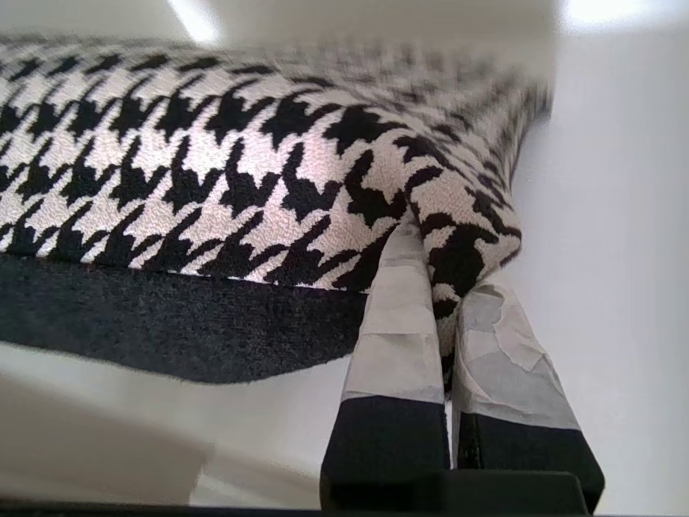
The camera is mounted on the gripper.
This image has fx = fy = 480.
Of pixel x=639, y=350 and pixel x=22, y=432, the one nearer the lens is pixel x=639, y=350.
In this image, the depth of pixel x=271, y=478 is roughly 13.6 inches.
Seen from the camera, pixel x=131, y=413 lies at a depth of 16.1 inches.
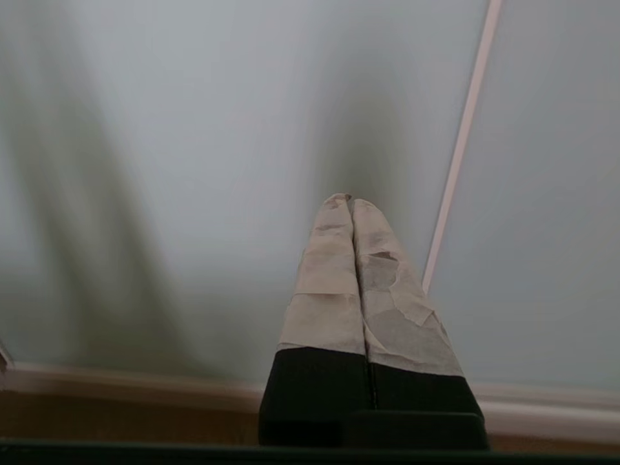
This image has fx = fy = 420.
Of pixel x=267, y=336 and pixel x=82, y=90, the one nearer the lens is pixel x=82, y=90.
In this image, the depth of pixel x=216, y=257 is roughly 24.8 inches.
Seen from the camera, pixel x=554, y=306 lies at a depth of 26.2 inches.
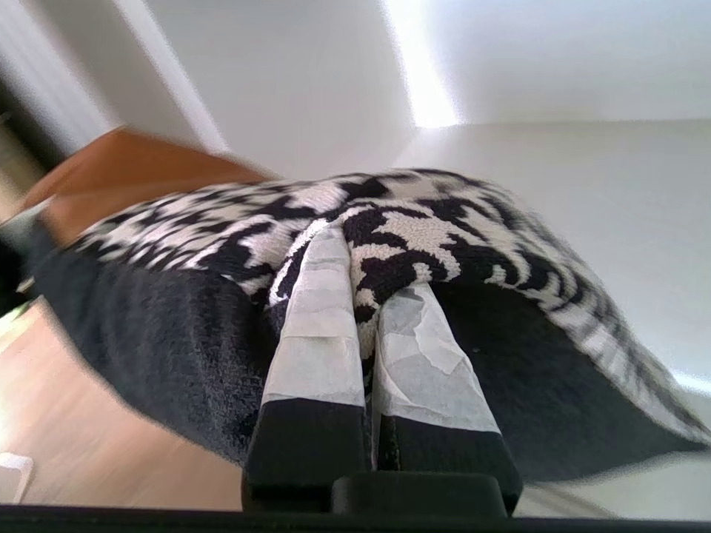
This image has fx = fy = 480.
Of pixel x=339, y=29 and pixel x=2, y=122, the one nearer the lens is pixel x=2, y=122.
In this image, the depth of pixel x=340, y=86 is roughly 30.8 inches.
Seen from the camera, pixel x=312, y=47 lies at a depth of 28.4 inches.
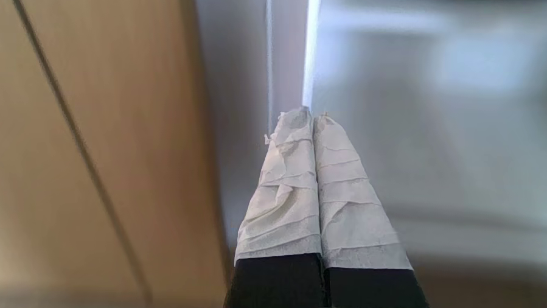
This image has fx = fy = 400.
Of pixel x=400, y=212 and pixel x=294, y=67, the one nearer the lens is pixel x=294, y=67.
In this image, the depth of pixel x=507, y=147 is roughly 40.2 inches.
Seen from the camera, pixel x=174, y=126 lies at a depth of 18.9 inches.
